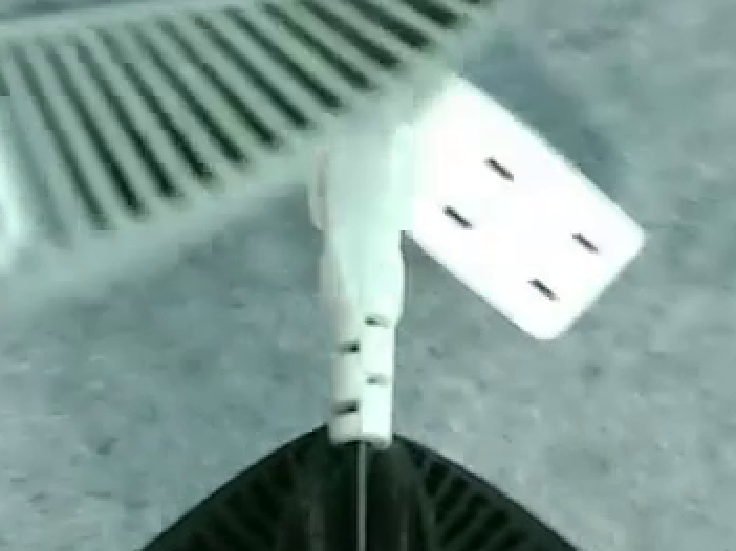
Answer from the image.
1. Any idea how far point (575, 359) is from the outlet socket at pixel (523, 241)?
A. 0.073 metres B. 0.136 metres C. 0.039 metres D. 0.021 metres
C.
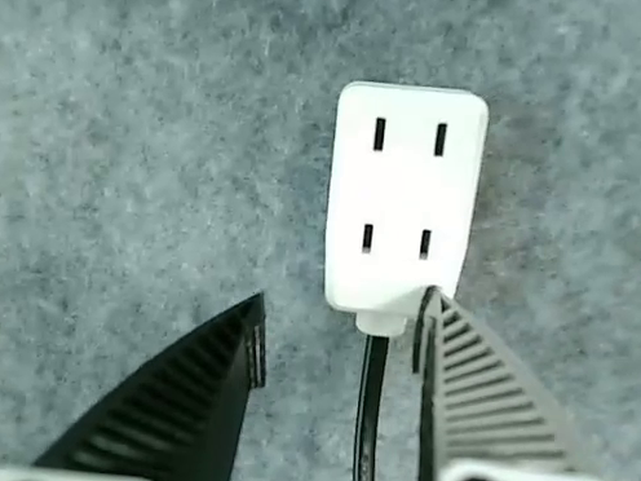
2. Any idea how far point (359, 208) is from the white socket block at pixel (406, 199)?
0.010 metres
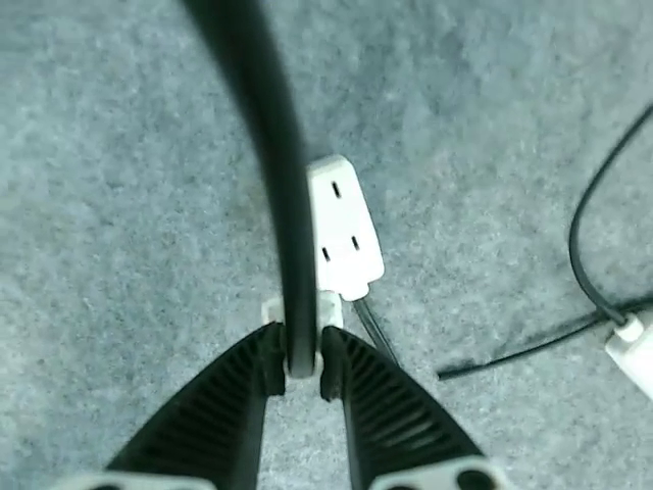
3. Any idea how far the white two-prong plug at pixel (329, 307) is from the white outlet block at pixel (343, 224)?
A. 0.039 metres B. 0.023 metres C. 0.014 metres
A.
